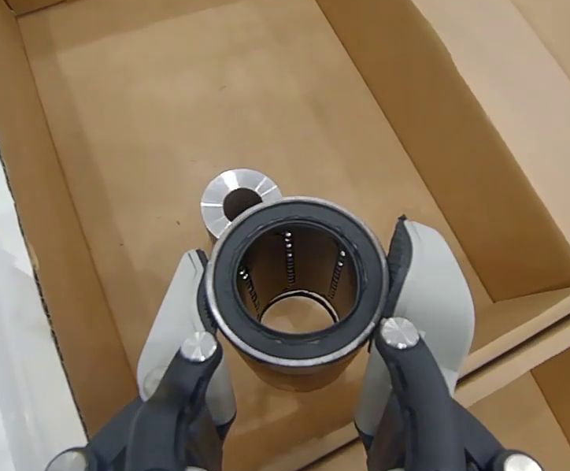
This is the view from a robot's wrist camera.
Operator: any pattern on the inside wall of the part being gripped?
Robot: Yes, there are rows of small shiny balls running lengthwise along the inside wall.
Operator: what depth is the point at (238,197) at
Robot: 17.6 cm
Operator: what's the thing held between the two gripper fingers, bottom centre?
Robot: It's a hollow cylindrical metal part with a black ring around its opening, which looks like a linear ball bearing.
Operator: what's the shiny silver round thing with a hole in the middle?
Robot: It's a small ring-shaped metal part, lying on the cardboard just behind the gripped part.
